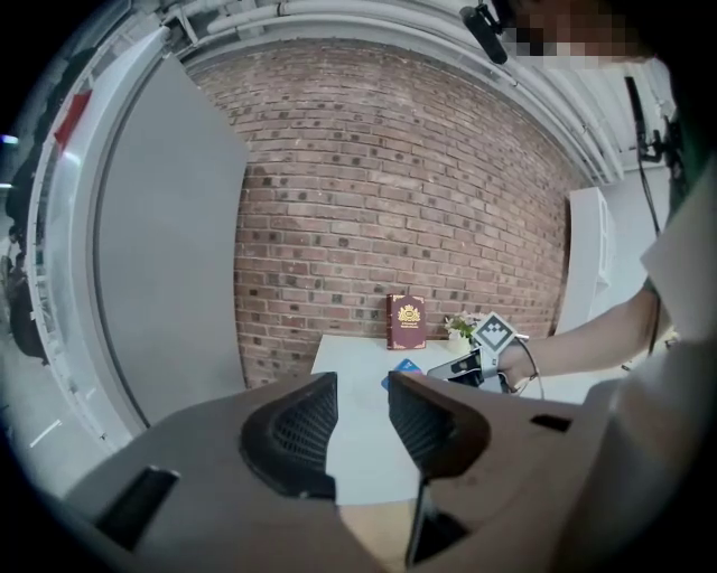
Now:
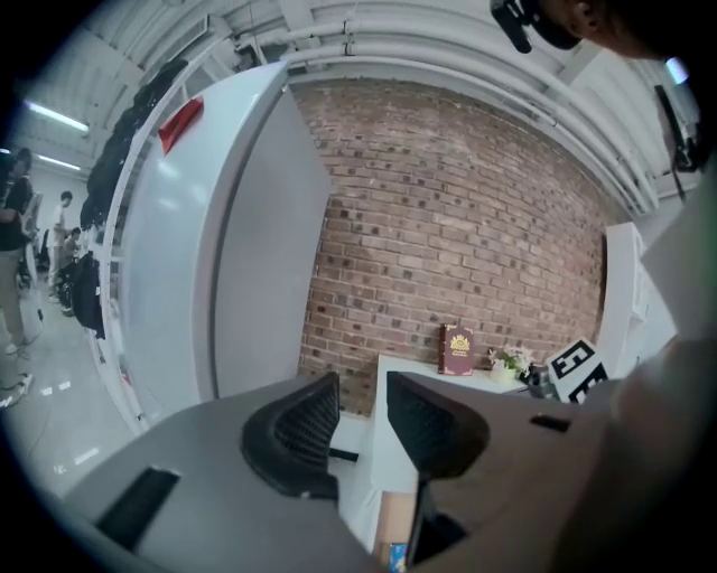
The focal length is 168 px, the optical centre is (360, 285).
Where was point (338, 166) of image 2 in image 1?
[261, 130]
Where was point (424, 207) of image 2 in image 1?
[358, 165]
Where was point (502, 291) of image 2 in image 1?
[455, 254]
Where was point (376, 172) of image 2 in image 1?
[303, 132]
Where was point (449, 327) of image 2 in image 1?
[396, 297]
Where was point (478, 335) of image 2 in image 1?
[431, 303]
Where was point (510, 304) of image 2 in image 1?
[465, 269]
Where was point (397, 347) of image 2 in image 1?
[341, 324]
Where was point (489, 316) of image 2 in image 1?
[441, 282]
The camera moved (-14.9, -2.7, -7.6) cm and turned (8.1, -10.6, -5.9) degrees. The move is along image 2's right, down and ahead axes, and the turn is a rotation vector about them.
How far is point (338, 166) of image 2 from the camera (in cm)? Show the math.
Match in image 1: (261, 130)
Lens distortion: too large to triangulate
Estimated depth: about 78.2 cm
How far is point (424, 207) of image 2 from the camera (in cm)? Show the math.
Match in image 1: (358, 165)
Lens distortion: too large to triangulate
Estimated depth: about 74.8 cm
